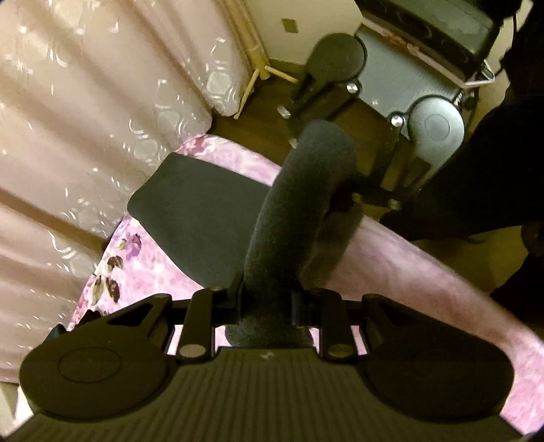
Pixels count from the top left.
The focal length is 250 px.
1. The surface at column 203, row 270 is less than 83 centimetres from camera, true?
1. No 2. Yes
2. Yes
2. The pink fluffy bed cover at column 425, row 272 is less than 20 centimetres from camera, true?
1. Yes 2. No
2. No
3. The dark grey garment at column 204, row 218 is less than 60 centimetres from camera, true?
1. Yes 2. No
1. Yes
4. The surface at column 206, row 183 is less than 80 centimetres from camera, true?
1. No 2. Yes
2. Yes
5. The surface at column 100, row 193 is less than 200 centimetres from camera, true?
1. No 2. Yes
2. Yes
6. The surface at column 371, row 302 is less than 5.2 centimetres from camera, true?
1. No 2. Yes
1. No
